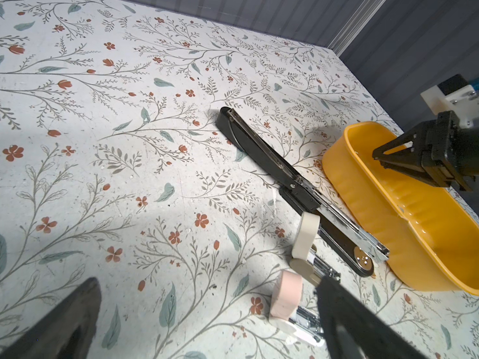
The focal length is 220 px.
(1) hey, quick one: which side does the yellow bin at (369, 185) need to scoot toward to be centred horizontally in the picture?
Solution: left
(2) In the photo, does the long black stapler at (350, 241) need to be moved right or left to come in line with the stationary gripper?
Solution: left
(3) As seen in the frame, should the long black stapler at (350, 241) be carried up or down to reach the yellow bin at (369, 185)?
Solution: up
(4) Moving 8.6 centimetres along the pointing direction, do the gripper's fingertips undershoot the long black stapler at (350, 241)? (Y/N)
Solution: Y
